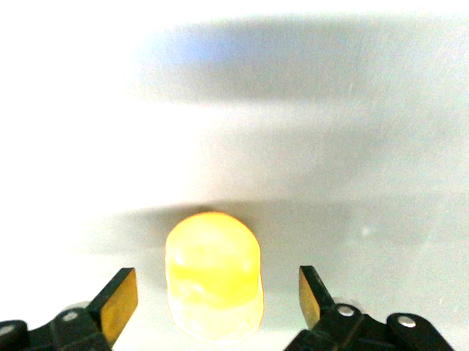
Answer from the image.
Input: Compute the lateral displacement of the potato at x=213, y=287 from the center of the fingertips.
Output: Left: 0.2 cm.
